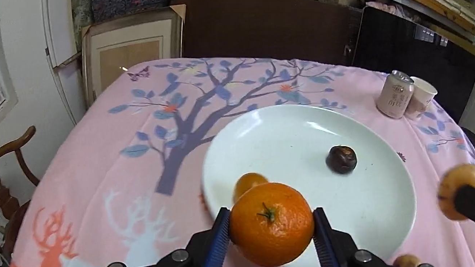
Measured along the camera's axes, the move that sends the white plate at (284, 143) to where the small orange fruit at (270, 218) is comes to 2 centimeters left, 5 centimeters down and 21 centimeters back.
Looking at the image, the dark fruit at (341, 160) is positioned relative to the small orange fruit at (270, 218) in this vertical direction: up.
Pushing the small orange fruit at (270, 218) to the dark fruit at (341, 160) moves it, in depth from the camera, farther
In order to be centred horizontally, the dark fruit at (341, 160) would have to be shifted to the left.
